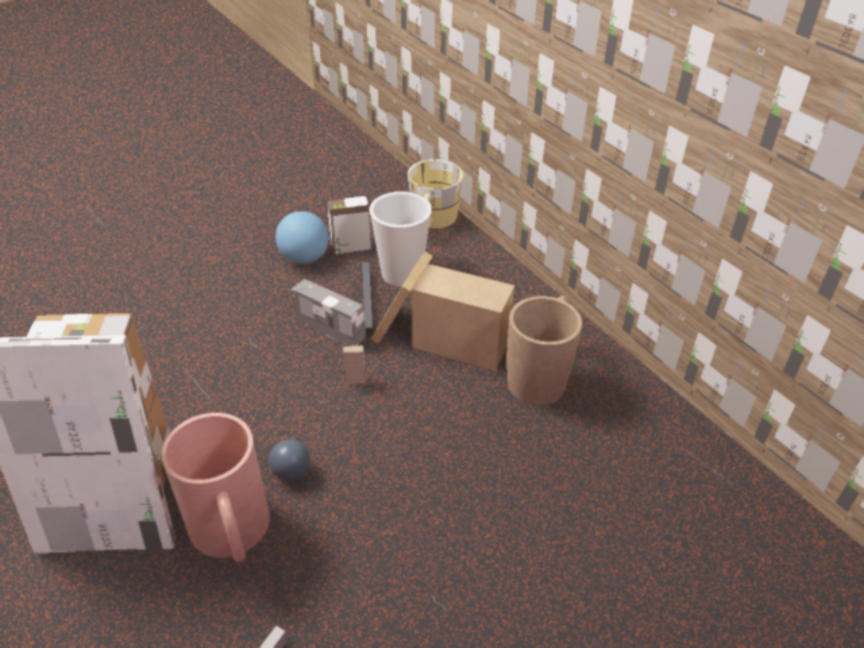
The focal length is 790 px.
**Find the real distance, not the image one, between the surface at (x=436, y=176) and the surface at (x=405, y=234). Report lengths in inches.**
About 8.1 in.

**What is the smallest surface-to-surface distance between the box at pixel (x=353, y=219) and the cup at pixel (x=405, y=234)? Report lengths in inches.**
About 1.3 in.

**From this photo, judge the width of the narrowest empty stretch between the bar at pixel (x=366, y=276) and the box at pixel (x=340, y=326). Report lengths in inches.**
About 0.2 in.

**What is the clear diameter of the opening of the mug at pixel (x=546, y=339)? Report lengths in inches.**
About 2.6 in.

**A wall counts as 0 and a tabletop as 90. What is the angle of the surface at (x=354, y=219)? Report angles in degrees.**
About 0°.

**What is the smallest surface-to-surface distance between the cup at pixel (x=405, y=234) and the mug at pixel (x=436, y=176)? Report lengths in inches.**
About 1.5 in.

